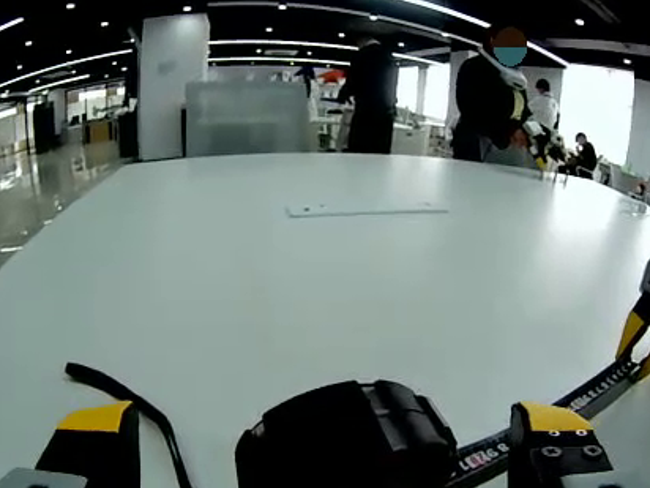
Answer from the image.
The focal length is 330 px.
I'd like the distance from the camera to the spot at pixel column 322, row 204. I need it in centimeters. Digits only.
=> 58.0
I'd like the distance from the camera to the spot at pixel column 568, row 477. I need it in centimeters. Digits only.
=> 5.2
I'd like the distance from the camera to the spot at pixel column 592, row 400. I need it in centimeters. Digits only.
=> 17.4
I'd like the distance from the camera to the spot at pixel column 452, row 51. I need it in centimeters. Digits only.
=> 490.8
